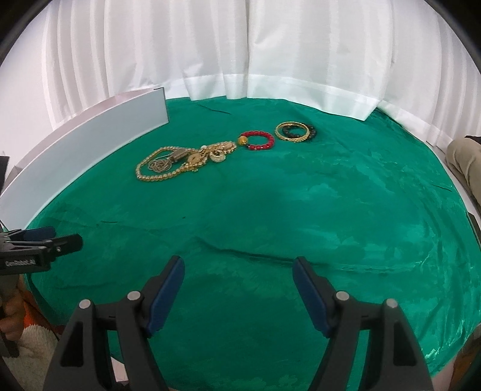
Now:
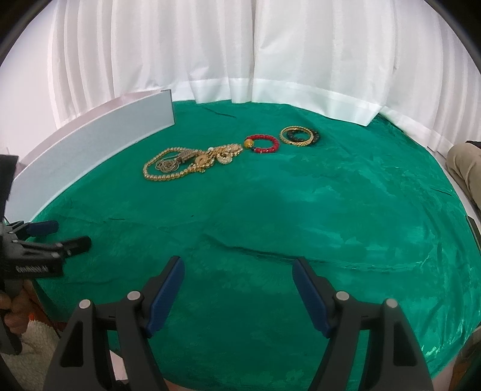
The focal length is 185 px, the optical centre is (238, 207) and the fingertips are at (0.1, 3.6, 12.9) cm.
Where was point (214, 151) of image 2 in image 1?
[207, 149]
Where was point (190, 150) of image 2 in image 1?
[183, 149]
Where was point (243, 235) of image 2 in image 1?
[234, 238]
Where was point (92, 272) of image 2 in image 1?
[85, 276]
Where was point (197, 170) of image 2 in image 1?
[190, 169]
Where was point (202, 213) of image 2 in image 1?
[193, 214]
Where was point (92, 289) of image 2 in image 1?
[86, 293]
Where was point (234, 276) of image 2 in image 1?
[226, 280]
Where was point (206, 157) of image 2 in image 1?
[199, 155]
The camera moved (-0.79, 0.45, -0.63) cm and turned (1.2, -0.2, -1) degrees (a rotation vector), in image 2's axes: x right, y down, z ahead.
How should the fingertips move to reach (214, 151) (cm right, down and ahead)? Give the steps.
Match in image 1: (207, 149)
Lens distortion: small
Without the rotation = (207, 149) rotated by (-1.2, 0.2, 1) degrees = (209, 153)
Disparity in x = 209 - 214 = -5 px, too small to triangulate
Estimated depth ≈ 29.1 cm
Right of the camera ≈ -3.9 cm
Down from the camera ≈ -9.1 cm
Offset = (right, down, depth) - fingertips = (-3.9, -9.1, 29.1) - (0.1, 3.6, 12.9) = (-4.0, -12.7, 16.2) cm
Between the fingers? no
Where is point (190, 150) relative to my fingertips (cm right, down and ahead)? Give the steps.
Match in image 1: (183, 149)
Lens distortion: small
Without the rotation = (183, 149) rotated by (-1.2, 0.2, 1) degrees = (185, 152)
Disparity in x = 185 - 190 = -5 px, too small to triangulate
Estimated depth ≈ 29.3 cm
Right of the camera ≈ -8.0 cm
Down from the camera ≈ -9.5 cm
Offset = (right, down, depth) - fingertips = (-8.0, -9.5, 29.3) - (0.1, 3.6, 12.9) = (-8.1, -13.1, 16.4) cm
Between the fingers? no
